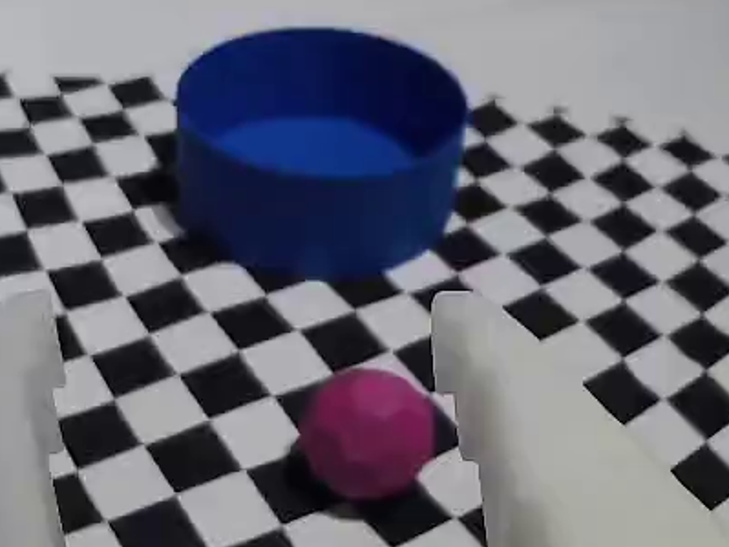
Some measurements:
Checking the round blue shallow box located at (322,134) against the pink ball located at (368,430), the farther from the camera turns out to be the round blue shallow box.
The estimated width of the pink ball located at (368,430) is 3 cm.
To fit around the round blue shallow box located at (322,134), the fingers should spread 9 cm.
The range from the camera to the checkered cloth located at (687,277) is 33 cm.
